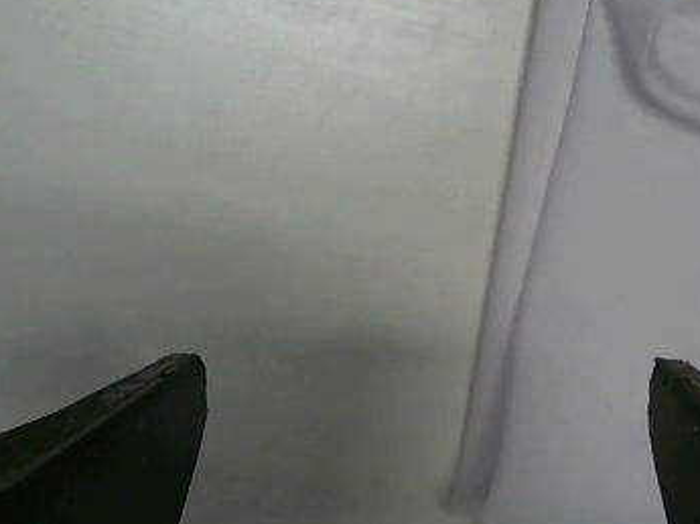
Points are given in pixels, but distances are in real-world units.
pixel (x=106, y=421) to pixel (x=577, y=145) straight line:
18 centimeters.
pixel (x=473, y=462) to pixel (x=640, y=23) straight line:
15 centimeters.
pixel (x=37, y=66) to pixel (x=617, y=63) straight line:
17 centimeters.
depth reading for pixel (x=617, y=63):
24 centimeters.
